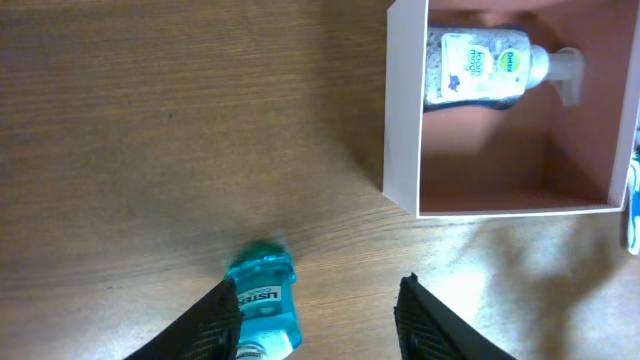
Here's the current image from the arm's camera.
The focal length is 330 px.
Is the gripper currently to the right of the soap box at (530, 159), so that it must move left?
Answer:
No.
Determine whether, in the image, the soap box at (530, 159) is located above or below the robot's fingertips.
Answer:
Above.
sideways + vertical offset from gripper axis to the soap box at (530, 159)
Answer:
Right: 23.6 cm / down: 6.6 cm.
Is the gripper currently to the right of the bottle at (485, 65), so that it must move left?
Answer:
No.
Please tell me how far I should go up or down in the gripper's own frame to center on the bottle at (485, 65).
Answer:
Up: 3.7 cm.
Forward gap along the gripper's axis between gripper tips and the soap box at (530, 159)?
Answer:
26.7 cm.
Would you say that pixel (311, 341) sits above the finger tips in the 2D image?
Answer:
No.
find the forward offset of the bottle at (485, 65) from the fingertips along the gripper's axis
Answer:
24.0 cm.
